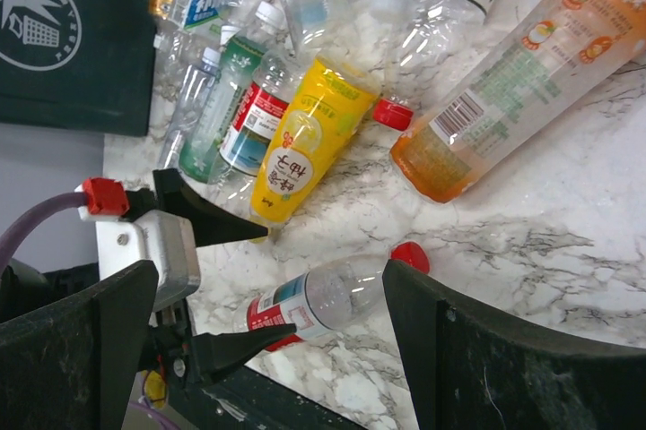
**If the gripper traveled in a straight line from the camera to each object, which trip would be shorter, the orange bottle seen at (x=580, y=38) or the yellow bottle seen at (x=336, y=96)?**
the orange bottle

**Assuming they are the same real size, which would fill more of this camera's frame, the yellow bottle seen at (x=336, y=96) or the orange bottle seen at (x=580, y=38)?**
the orange bottle

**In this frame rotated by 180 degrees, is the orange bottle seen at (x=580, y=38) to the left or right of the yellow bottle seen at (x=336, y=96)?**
left

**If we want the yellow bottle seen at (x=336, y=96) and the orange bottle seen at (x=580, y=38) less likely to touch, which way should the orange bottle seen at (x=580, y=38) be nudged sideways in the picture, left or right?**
right

